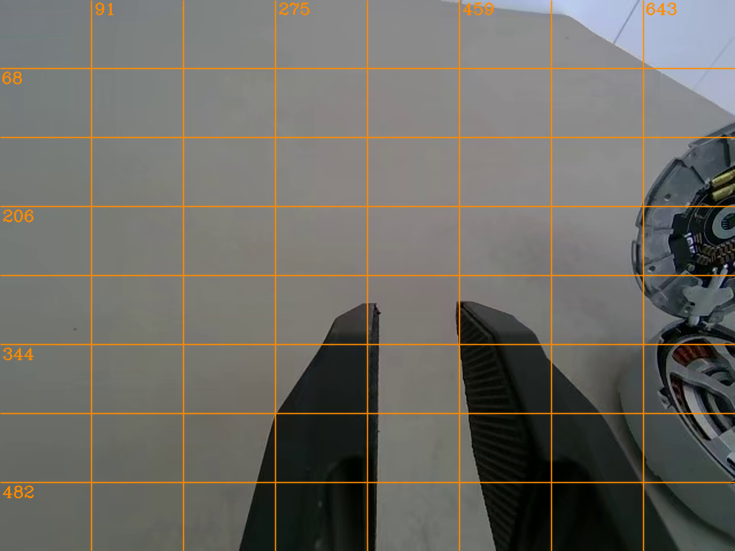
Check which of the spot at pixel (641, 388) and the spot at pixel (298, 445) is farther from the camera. the spot at pixel (641, 388)
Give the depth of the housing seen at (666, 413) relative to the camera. about 0.174 metres
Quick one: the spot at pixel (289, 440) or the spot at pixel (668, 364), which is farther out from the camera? the spot at pixel (668, 364)
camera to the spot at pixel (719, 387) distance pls about 0.180 metres
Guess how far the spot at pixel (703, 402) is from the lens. about 0.180 metres
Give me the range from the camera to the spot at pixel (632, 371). about 0.200 metres
